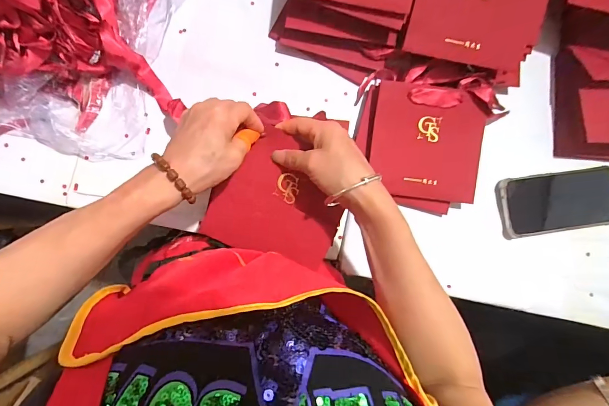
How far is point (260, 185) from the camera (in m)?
0.359
